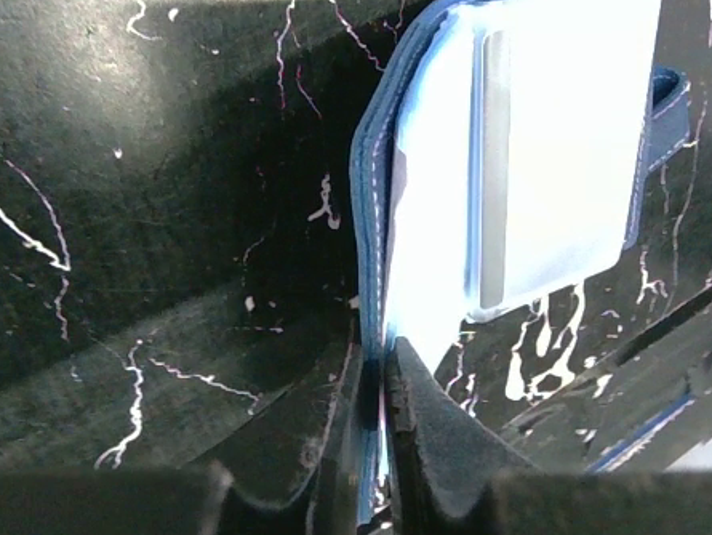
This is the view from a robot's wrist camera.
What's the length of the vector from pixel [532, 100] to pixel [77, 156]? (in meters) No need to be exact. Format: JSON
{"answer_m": 0.11}
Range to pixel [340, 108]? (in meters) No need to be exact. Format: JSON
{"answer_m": 0.16}
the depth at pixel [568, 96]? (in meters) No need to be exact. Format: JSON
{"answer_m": 0.19}
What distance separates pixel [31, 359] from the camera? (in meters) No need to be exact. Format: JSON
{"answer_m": 0.15}
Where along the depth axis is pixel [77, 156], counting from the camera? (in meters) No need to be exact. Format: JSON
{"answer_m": 0.14}
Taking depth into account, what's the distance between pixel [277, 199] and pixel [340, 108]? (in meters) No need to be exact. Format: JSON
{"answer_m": 0.03}
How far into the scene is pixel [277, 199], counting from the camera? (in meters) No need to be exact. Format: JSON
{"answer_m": 0.17}
